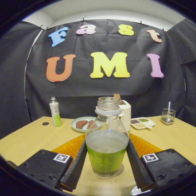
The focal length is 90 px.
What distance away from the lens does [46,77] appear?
0.72 m

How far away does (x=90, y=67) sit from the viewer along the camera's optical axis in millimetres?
723

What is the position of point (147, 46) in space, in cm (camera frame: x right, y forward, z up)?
(51.6, 66.9, 65.6)

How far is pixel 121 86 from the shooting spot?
708mm

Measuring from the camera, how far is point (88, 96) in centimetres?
71.9

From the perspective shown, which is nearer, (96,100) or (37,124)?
(37,124)

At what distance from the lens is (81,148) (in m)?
0.10

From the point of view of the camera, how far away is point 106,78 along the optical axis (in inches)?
28.23

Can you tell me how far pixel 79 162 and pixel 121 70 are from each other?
76.2 cm

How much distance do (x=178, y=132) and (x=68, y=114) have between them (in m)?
0.81

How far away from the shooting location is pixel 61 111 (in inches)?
28.61

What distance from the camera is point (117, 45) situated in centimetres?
70.7

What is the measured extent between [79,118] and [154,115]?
2.200 feet

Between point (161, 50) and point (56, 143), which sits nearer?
point (56, 143)

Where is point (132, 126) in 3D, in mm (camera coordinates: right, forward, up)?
(203, 463, -196)

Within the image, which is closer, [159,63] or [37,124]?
[37,124]

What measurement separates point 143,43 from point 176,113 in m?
0.97

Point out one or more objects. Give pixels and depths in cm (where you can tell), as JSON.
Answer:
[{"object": "square black-and-white marker", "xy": [62, 158], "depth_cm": 6.3}, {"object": "tabletop", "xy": [184, 139]}, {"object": "small white bottle", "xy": [55, 112], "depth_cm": 49.3}]
